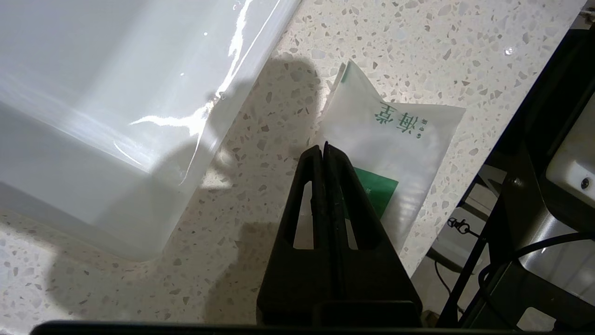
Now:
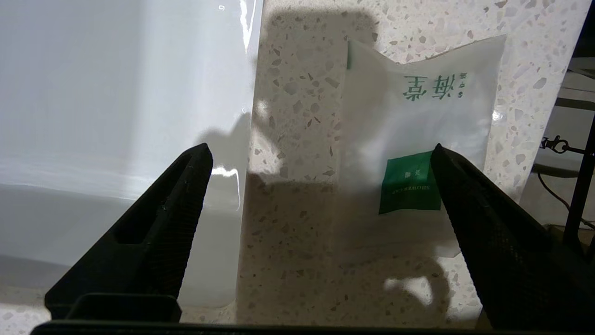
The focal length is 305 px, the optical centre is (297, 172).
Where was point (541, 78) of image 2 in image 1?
[475, 148]
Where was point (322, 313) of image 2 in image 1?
[242, 291]
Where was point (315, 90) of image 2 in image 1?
[315, 86]
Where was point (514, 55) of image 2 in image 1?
[463, 123]
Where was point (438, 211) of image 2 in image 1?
hidden
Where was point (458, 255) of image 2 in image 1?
hidden
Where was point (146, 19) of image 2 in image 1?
out of view
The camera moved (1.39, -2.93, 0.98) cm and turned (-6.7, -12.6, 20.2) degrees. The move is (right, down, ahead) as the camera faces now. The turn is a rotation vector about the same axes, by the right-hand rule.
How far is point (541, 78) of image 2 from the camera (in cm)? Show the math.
Same point in image 1: (475, 148)
Lens distortion: small
Corrected for the turn = (475, 148) rotated by (6.7, 12.6, -20.2) degrees = (555, 18)
Disparity in y = 18 − 78 = -60 px
Pixels from centre = 18 − 172 = -154 px
Depth = (focal length × move down − pixels from centre × move ahead) ÷ disparity = (305 × (-2.93) − (-154) × 0.98) ÷ (-60) = (-893.65 − (-150.92)) ÷ (-60) = -742.73 ÷ (-60) = 12.4 cm
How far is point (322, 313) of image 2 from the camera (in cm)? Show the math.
Same point in image 1: (242, 291)
Lens distortion: small
Corrected for the turn = (242, 291) rotated by (6.7, 12.6, -20.2) degrees = (346, 252)
Disparity in y = 252 − 313 = -61 px
Pixels from centre = 252 − 172 = 80 px
Depth = (focal length × move down − pixels from centre × move ahead) ÷ disparity = (305 × (-2.93) − 80 × 0.98) ÷ (-61) = (-893.65 − 78.4) ÷ (-61) = -972.05 ÷ (-61) = 15.9 cm
